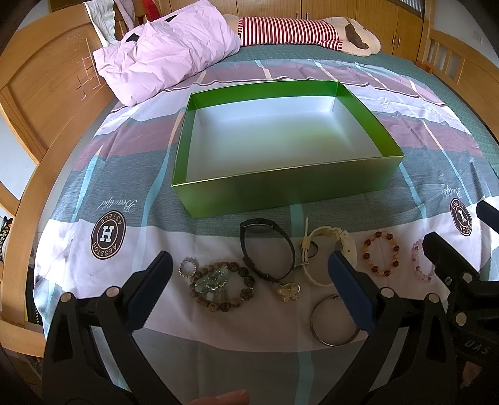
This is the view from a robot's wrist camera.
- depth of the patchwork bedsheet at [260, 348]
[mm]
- approx. 150 mm
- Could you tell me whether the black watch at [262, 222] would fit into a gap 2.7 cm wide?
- no
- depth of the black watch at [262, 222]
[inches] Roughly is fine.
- approx. 9 in
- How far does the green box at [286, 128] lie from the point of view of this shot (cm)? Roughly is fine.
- approx. 32 cm
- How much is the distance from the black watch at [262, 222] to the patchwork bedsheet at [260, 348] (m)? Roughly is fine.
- approx. 0.14 m
